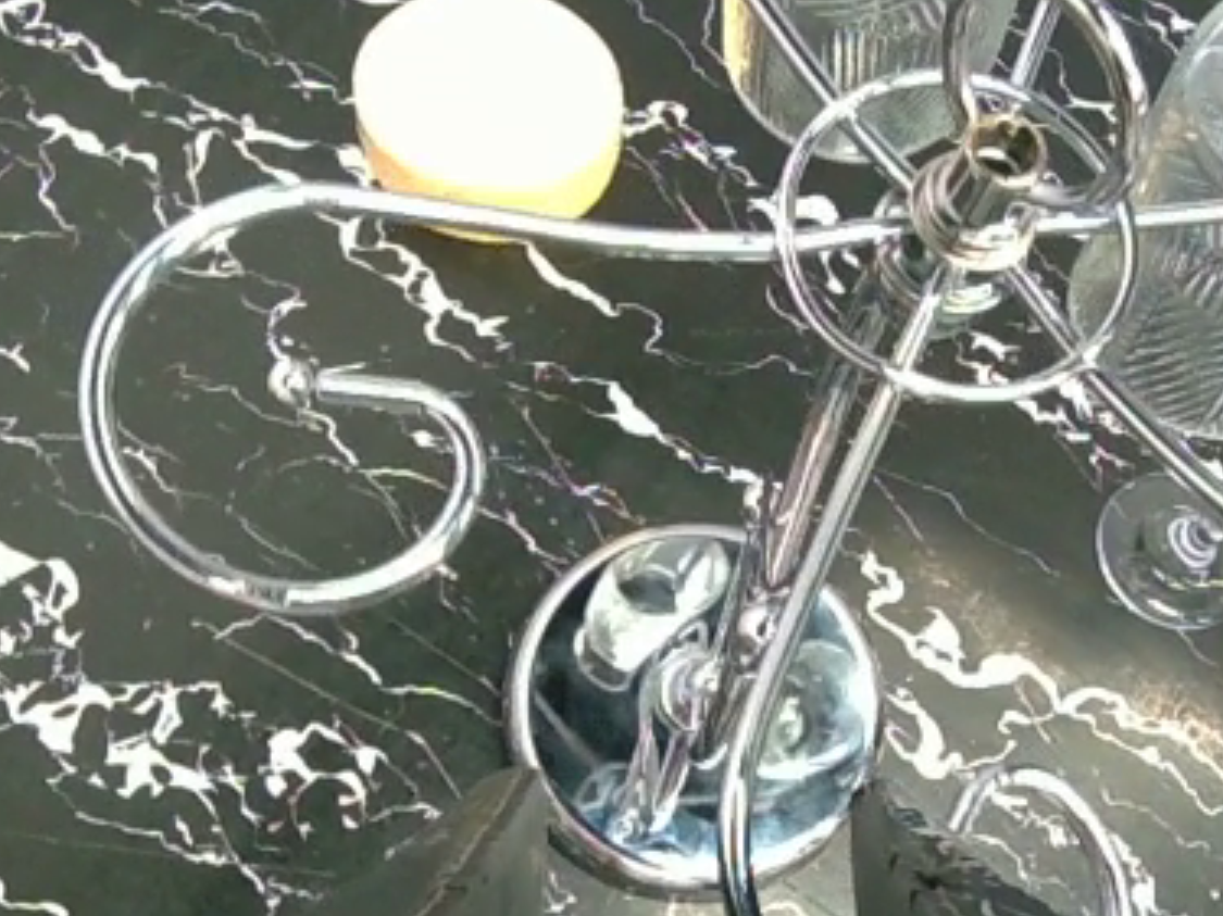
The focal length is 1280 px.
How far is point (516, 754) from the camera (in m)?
0.480
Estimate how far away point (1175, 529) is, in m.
0.538
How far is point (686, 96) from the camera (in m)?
0.574
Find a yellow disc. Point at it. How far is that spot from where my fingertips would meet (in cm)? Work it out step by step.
Where the fingertips would meet: pixel (692, 799), depth ≈ 14.9 cm
Yellow disc: pixel (490, 92), depth ≈ 51.7 cm
Forward = object depth - fingertip depth = 51.7 - 14.9 = 36.8 cm
Right of the fingertips ≈ -8.7 cm
Down from the fingertips ≈ -24.0 cm
Straight-line distance = √(forward² + right² + down²) = √(36.8² + (-8.7)² + (-24.0)²) = 44.8 cm
